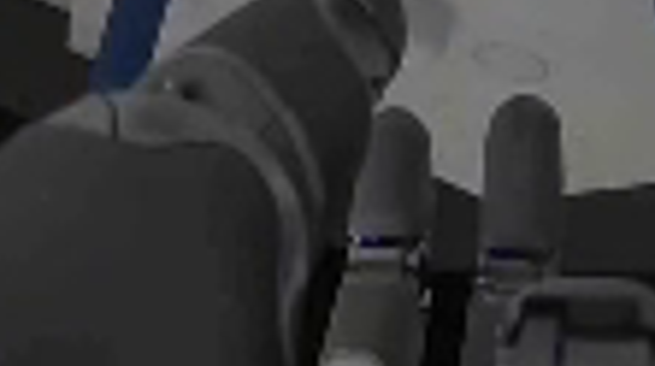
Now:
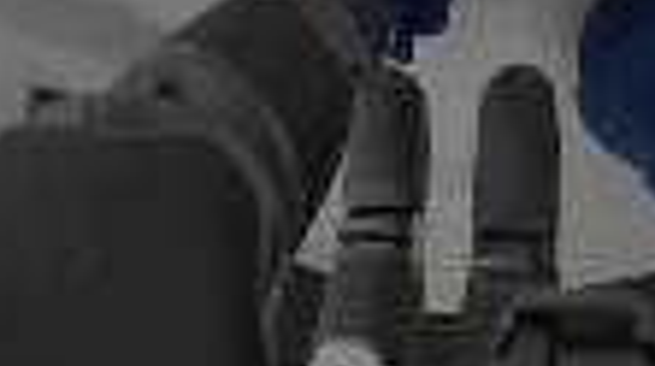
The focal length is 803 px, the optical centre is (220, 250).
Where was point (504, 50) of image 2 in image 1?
out of view
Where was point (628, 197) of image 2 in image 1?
out of view
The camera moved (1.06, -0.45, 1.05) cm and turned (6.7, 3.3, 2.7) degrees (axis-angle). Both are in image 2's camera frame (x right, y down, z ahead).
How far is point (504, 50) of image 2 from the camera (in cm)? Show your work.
Same point in image 1: out of view, so can't triangulate
Depth: about 15.7 cm
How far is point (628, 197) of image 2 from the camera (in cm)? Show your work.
Same point in image 1: out of view, so can't triangulate
Depth: about 20.3 cm
